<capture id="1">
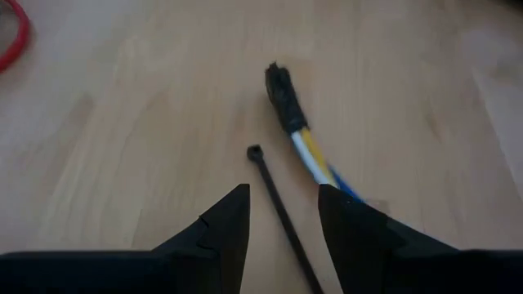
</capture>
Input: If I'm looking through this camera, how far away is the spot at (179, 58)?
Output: About 168 mm.
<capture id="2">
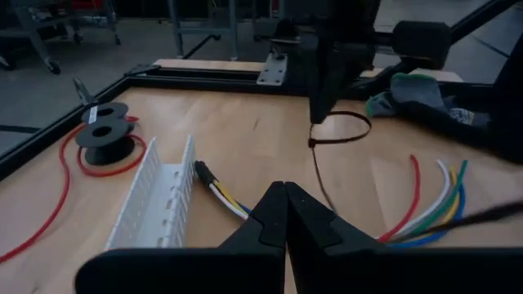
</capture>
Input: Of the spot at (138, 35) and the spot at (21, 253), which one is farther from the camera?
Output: The spot at (138, 35), it's more distant.
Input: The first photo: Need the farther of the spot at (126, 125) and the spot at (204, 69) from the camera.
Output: The spot at (204, 69), I'd say.
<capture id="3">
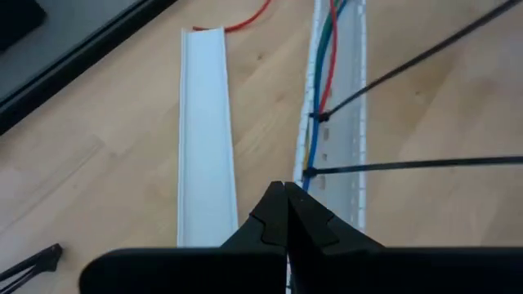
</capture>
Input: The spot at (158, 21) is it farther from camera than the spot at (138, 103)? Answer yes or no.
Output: yes
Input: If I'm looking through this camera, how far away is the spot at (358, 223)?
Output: Roughly 219 mm from the viewpoint.
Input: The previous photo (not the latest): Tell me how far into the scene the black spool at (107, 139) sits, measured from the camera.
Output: The depth is 347 mm.
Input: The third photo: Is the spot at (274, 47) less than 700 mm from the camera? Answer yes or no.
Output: yes
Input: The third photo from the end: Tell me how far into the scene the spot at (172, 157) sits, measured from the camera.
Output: It's 138 mm away.
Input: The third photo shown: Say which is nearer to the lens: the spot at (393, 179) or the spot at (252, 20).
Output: The spot at (393, 179) is nearer.
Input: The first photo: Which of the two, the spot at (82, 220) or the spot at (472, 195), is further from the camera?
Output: The spot at (472, 195) is the more distant one.
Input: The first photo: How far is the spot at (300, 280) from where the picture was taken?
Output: Looks like 119 mm.
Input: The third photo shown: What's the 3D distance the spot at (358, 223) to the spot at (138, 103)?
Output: Estimated: 253 mm.
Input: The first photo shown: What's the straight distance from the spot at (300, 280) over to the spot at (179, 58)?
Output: About 145 mm, straight-line.
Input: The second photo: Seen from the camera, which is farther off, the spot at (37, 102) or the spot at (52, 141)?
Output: Farther: the spot at (37, 102)
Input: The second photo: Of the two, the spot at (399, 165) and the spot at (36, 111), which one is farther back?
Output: The spot at (36, 111).
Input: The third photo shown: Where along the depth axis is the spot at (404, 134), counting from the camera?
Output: I'd say 253 mm.
